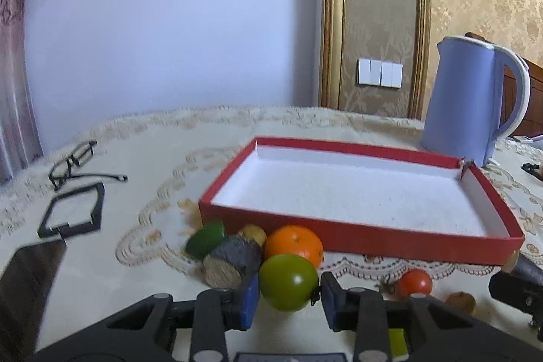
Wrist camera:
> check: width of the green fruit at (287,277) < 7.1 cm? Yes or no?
yes
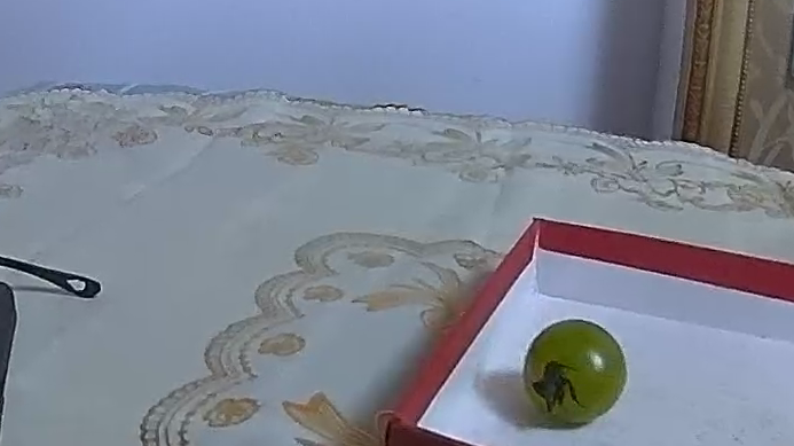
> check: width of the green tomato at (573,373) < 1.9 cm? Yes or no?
no
